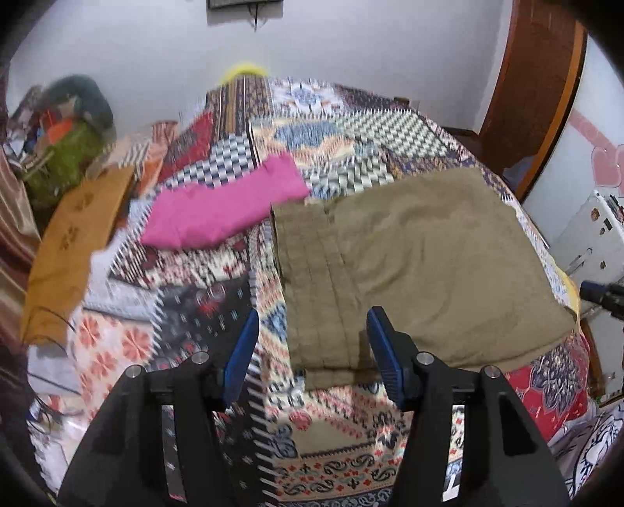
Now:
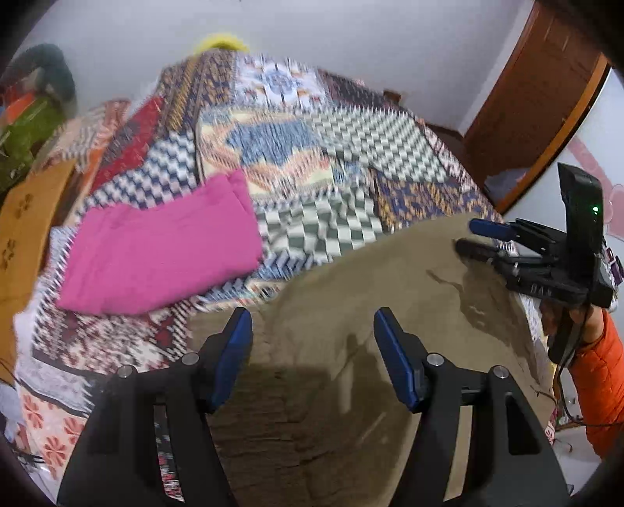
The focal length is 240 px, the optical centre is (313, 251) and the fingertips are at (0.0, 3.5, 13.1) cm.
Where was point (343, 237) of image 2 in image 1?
[365, 183]
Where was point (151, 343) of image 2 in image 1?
[227, 253]
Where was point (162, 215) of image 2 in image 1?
[227, 188]
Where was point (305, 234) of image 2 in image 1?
[339, 178]
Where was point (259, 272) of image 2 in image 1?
[311, 195]
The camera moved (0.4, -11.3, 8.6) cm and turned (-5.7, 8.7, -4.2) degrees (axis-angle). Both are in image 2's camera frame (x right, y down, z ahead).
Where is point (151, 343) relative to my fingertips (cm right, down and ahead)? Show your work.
Same point in image 1: (227, 253)
Lens distortion: too large to triangulate
Estimated depth ≈ 16.2 cm
Right of the camera ≈ -14.1 cm
Down from the camera ≈ 8.1 cm
Offset = (right, down, depth) - fingertips = (-14.1, 8.1, 16.2) - (0.0, 3.5, 13.1) = (-14.1, 4.6, 3.1) cm
Between the fingers? no
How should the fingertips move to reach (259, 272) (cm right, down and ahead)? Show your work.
Same point in image 1: (311, 195)
Lens distortion: small
Corrected for the turn = (311, 195) rotated by (5.7, -8.7, 4.2) degrees = (279, 167)
Shift in y = 167 - 272 = -105 px
Pixels from centre = 167 - 251 = -84 px
Depth = (focal length × move down - pixels from centre × move ahead) / shift = (240 × (-11.3) - (-84) × 8.6) / (-105) = (-2712 - (-722.4)) / (-105) = -1989.6 / (-105) = 18.9 cm
Right of the camera = (x - centre x) × depth / focal length = (259 - 313) × 18.9 / 240 = -4.3 cm
Down from the camera = (y - centre y) × depth / focal length = (272 - 251) × 18.9 / 240 = 1.7 cm
Offset = (right, down, depth) - fingertips = (-4.3, 1.7, 18.9) - (0.0, 3.5, 13.1) = (-4.3, -1.8, 5.8) cm
Between the fingers? no
